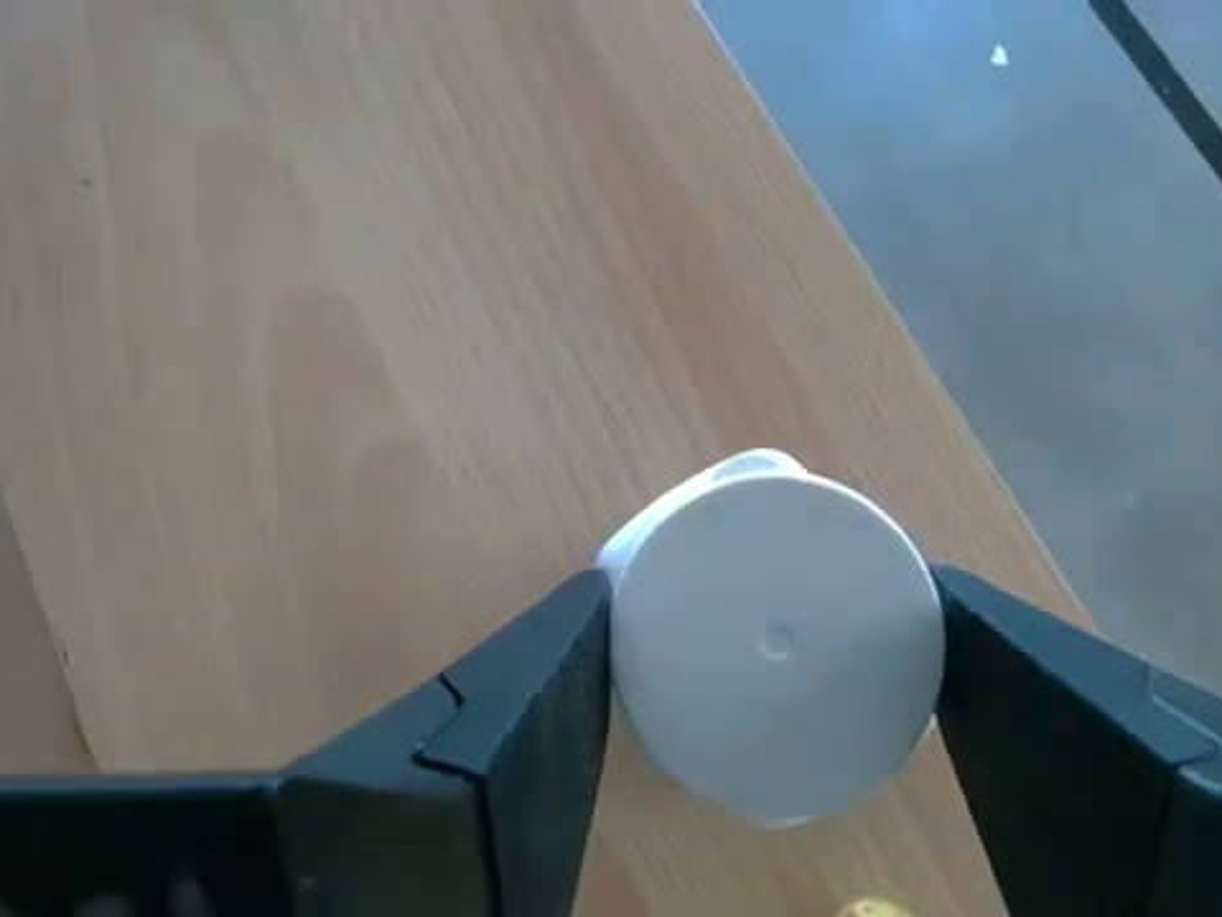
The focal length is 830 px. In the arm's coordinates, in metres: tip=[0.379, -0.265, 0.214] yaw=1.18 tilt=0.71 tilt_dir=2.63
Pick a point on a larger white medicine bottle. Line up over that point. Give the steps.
Larger white medicine bottle: pixel (767, 632)
Spot straight below the gripper: (778, 602)
Error right in the image: about -0.004 m
Error up in the image: about -0.006 m
Image right, in the arm's axes = (cos(yaw), sin(yaw)) = (cos(1.18), sin(1.18)) = (0.381, 0.925)
Image up, in the arm's axes = (-sin(yaw), cos(yaw)) = (-0.925, 0.381)
Move = error right * image right + error up * image up = -0.004 * (0.381, 0.925) + (-0.006) * (-0.925, 0.381) = (0.004, -0.006) m
Goal = tip + move = (0.379, -0.265) + (0.004, -0.006) = (0.383, -0.271) m
Length of the move = sqrt(0.004^2 + (-0.006)^2) = 0.007 m
Lined up before the move (within 0.02 m)? 0.007 < 0.02, so yes
